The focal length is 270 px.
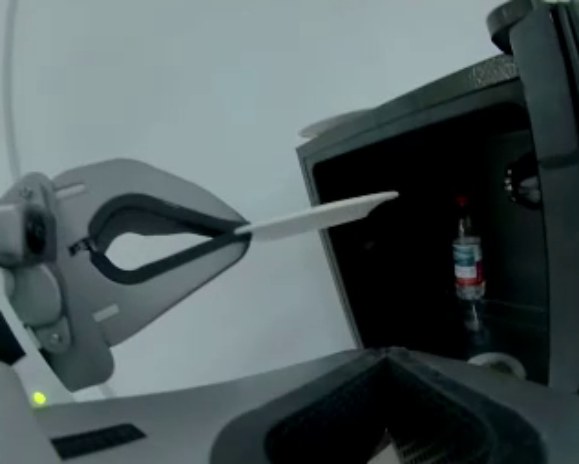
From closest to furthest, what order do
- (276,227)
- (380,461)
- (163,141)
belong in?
1. (276,227)
2. (163,141)
3. (380,461)

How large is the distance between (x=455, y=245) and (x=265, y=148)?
19.75 inches

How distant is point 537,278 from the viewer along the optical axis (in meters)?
0.371

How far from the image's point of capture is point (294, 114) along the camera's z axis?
70.8 cm

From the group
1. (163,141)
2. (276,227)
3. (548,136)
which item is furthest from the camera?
(163,141)

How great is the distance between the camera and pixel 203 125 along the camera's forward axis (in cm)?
64.0

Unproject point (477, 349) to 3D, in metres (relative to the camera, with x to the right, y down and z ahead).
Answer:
(0.431, 0.300, 0.533)

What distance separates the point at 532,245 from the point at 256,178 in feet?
2.046

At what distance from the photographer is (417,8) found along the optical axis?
506mm

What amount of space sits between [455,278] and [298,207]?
0.423 meters

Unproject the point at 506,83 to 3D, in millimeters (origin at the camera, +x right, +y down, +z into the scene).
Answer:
(131, -98, 123)

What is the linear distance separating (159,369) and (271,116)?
65.9 cm

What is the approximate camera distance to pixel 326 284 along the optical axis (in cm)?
75.7

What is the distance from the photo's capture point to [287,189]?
71.4cm

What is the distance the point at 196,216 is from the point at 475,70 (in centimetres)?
20.2

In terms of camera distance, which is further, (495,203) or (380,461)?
(380,461)

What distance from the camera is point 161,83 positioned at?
599mm

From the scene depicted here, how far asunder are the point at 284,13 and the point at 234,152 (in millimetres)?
427

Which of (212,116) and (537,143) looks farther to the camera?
(212,116)

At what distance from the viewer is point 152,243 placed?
615 millimetres

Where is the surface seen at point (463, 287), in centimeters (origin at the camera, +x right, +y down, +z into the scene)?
(34.2, 12.1, 47.7)

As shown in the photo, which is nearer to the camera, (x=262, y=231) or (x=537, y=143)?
(x=537, y=143)

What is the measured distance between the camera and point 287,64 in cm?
69.0
